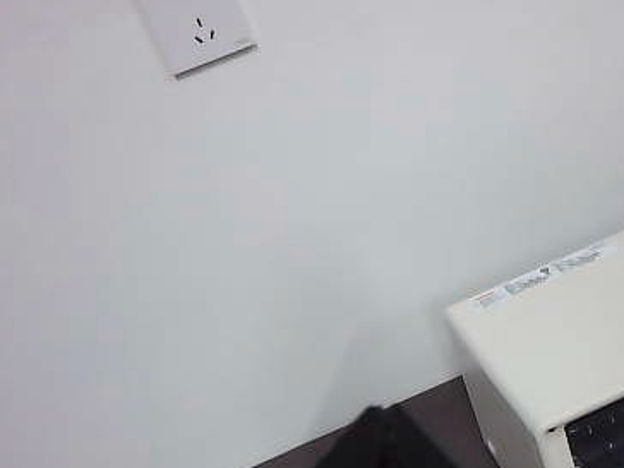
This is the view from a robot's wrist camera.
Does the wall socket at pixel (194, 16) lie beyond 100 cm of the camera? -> Nope
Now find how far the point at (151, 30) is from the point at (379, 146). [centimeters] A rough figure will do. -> roughly 26 cm
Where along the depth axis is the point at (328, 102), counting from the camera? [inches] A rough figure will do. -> Looks like 32 in.
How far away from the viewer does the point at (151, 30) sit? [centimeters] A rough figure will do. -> Roughly 77 cm.
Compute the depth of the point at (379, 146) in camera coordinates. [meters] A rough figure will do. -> Roughly 0.84 m.
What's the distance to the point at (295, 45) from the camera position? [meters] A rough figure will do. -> Its depth is about 0.79 m.
